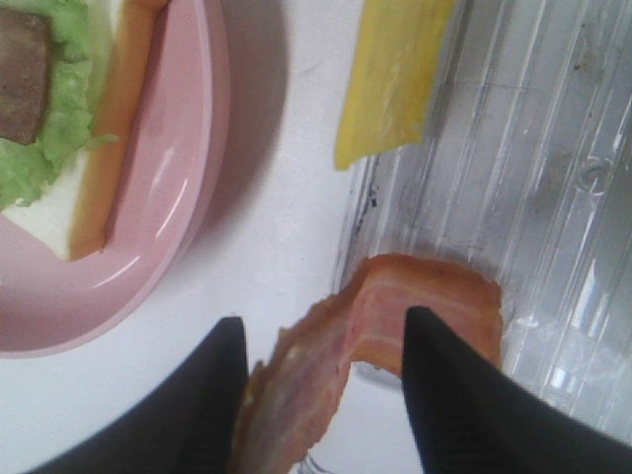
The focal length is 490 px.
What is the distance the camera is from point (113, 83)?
0.161 metres

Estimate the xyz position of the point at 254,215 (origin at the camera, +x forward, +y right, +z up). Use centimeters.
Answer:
(18.4, -2.3, 0.1)

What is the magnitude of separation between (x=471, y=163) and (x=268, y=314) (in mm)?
93

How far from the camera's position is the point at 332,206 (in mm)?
176

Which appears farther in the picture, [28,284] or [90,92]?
[28,284]

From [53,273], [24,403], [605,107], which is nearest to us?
[605,107]

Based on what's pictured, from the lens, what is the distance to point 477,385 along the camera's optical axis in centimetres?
8.3

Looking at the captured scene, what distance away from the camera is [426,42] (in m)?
0.131

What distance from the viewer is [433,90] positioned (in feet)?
0.512

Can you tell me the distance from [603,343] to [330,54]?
131 millimetres

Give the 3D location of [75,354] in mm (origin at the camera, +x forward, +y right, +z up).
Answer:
(218, -105, -59)

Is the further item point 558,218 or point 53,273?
point 53,273

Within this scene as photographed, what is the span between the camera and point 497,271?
6.52 inches

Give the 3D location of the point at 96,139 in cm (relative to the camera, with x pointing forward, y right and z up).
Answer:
(16.5, -7.3, 2.6)

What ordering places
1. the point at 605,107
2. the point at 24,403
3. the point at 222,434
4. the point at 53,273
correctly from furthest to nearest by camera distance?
the point at 24,403, the point at 53,273, the point at 605,107, the point at 222,434

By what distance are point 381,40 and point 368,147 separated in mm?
21

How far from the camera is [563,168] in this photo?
0.155 meters

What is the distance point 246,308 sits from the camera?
193 mm

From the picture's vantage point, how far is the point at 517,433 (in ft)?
0.225

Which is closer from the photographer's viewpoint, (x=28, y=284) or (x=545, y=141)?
(x=545, y=141)

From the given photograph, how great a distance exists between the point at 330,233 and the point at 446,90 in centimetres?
6.2

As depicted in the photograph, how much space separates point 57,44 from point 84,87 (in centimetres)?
1.5
